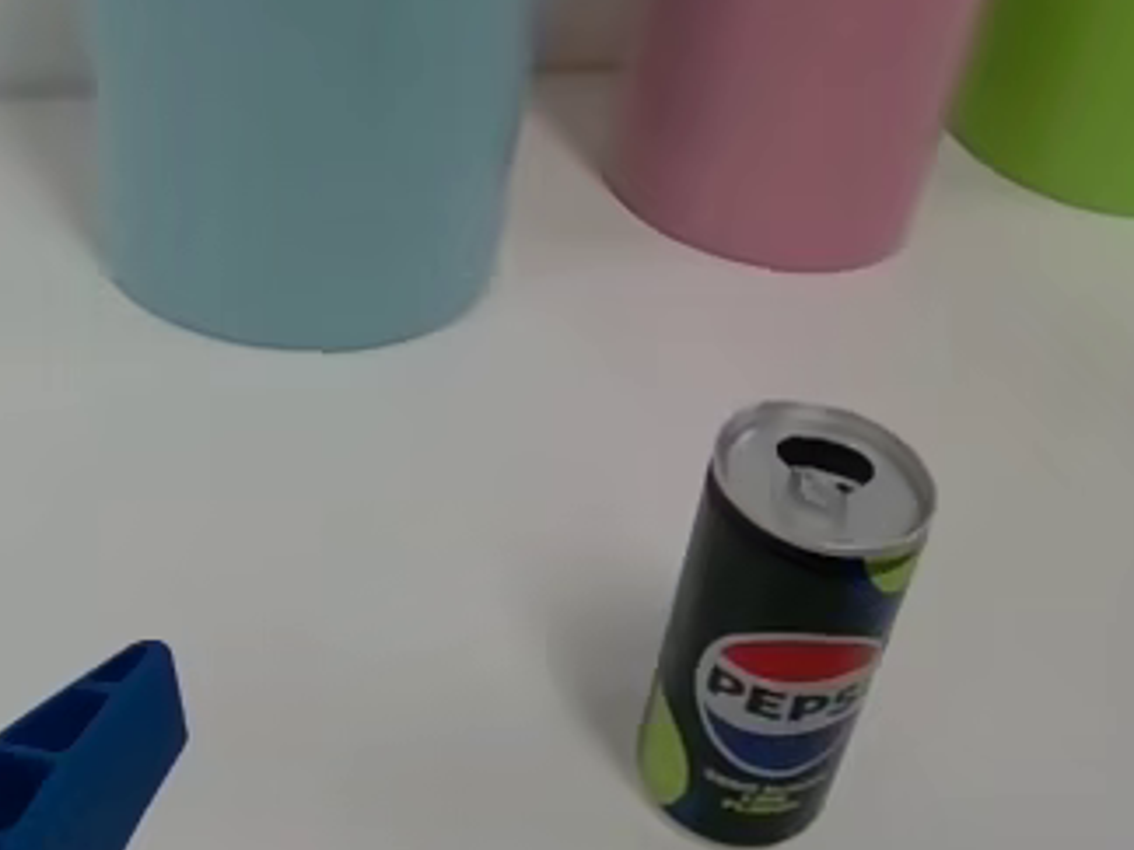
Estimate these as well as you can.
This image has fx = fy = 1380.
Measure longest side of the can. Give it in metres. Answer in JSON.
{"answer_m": 0.112}

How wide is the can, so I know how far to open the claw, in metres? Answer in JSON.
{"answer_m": 0.051}

